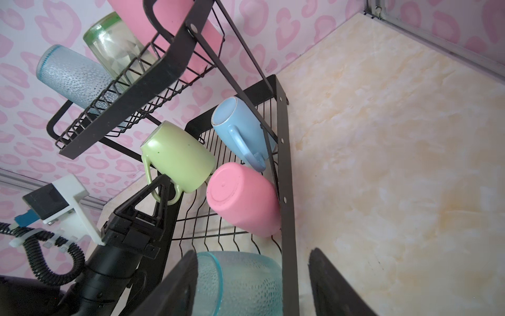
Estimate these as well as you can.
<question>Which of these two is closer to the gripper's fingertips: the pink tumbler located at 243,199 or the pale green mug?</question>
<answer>pink tumbler</answer>
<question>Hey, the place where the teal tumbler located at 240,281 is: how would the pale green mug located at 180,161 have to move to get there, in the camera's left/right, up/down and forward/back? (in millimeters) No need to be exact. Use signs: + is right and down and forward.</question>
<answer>103, 100, -122</answer>
